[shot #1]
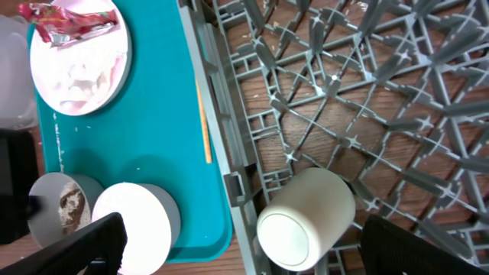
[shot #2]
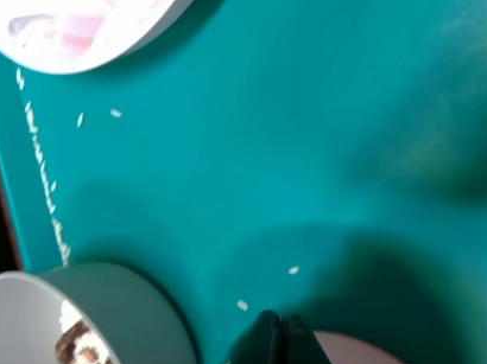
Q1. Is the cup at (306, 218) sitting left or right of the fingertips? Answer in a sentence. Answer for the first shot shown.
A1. To center on the cup at (306, 218), the arm must translate right.

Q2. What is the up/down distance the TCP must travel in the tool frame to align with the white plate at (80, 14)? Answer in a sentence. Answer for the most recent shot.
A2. The up/down offset of the white plate at (80, 14) from the tool axis, in the gripper's own frame, is 2.7 in up.

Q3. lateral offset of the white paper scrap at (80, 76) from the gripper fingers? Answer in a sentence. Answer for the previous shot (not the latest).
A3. The side-to-side move that centers the gripper on the white paper scrap at (80, 76) is 9.9 in left.

